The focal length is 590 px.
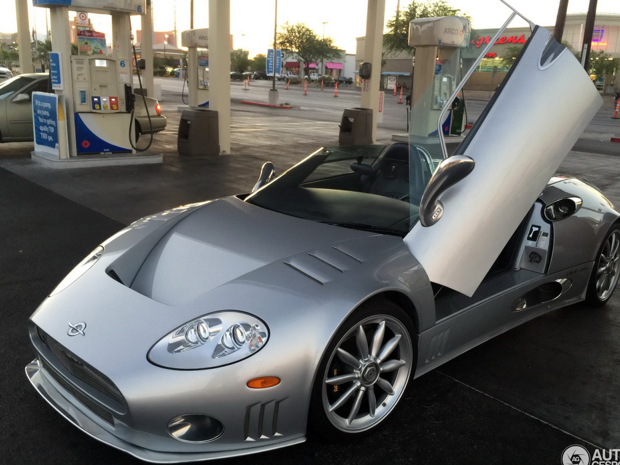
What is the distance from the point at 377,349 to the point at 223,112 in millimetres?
9771

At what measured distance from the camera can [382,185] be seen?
3716 mm

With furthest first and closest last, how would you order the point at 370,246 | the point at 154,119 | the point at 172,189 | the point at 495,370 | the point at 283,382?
1. the point at 154,119
2. the point at 172,189
3. the point at 495,370
4. the point at 370,246
5. the point at 283,382

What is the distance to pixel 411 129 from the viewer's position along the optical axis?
10.8 ft

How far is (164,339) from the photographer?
2415 mm

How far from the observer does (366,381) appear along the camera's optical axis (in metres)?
2.73

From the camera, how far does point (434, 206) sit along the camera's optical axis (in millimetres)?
2947

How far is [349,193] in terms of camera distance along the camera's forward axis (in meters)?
3.69

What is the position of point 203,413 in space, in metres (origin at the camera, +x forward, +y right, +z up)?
(2.30, -0.42, -0.71)

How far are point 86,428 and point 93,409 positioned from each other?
0.08m

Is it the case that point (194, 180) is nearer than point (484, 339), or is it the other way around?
point (484, 339)

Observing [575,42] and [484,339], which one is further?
[575,42]

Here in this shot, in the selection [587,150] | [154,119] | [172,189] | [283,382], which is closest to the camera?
[283,382]

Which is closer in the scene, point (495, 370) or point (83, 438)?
point (83, 438)

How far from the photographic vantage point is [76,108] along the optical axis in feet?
32.4

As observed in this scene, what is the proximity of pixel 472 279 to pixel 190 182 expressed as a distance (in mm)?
6580

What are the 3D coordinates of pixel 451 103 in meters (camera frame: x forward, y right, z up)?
(3.13, 0.75, 0.69)

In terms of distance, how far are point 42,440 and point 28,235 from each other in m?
3.71

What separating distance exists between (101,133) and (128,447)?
8830mm

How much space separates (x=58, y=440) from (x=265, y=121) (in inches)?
684

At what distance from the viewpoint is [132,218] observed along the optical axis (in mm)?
6700

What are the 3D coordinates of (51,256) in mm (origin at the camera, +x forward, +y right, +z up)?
(5289, -2313, -212)

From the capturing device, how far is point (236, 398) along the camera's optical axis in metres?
2.31
